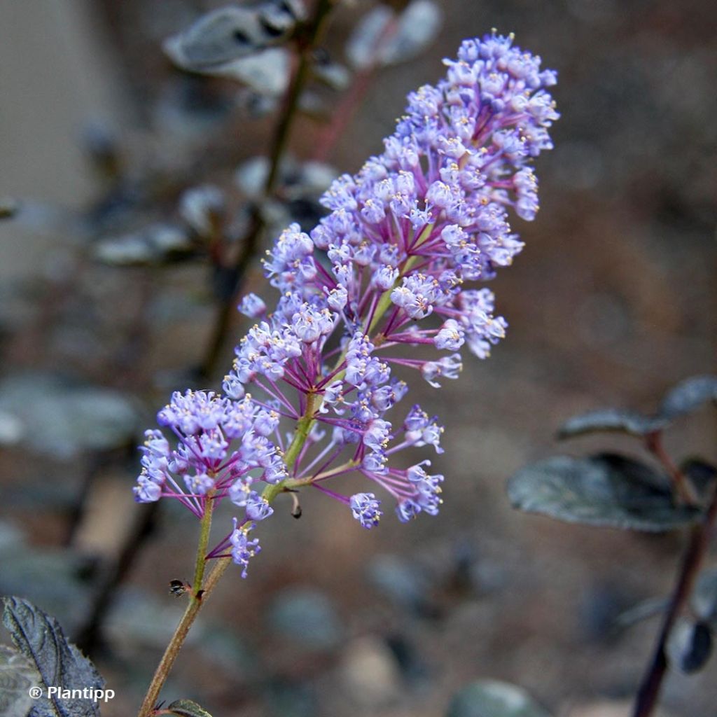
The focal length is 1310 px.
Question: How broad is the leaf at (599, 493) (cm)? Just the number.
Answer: 1.5

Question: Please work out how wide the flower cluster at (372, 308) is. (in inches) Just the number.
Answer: 1.4

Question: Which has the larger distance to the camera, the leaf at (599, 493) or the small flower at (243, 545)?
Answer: leaf

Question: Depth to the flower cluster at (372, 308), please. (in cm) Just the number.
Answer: 21.3

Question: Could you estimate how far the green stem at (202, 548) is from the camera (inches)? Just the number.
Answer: 7.9

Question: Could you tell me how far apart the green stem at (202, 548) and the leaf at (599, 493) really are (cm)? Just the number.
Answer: 9.6

